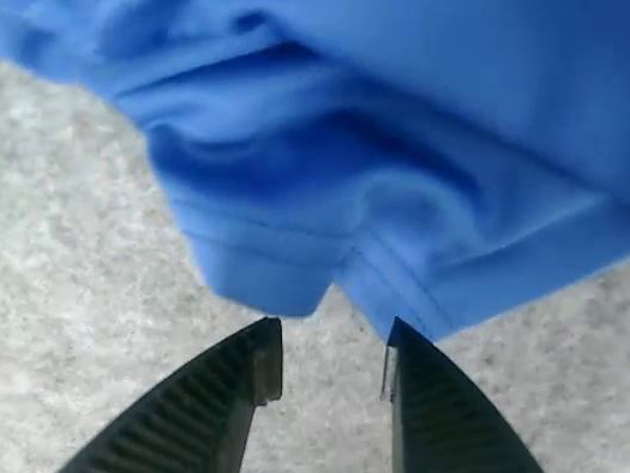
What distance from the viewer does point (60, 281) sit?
0.475 ft

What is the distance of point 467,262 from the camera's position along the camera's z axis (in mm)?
121

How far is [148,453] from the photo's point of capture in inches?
3.43

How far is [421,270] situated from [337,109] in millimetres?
41

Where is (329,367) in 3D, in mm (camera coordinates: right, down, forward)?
(4, 38, 156)

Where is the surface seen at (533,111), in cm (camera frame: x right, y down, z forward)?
(4.2, -2.4, 10.4)

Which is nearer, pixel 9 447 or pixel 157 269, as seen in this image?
pixel 157 269

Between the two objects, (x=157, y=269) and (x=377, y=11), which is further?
(x=157, y=269)

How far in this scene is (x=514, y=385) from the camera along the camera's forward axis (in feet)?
0.508

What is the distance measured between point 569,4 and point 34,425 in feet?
0.630

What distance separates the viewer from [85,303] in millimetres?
149

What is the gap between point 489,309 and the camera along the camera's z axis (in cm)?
12.6

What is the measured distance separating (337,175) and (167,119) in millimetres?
36

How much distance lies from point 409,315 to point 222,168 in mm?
55

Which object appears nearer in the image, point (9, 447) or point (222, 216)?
point (222, 216)

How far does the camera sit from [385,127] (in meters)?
0.109

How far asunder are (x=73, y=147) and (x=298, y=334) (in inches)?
2.90

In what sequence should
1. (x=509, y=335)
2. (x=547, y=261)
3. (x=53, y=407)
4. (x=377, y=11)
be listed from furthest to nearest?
(x=53, y=407) → (x=509, y=335) → (x=547, y=261) → (x=377, y=11)

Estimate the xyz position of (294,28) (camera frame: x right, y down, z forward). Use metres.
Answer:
(-0.004, -0.037, 0.098)

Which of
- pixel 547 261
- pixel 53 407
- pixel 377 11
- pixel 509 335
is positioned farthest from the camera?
pixel 53 407

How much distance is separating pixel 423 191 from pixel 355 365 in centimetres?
6.4

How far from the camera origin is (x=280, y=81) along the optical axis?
10.3 centimetres

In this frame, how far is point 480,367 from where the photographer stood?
15.2 centimetres
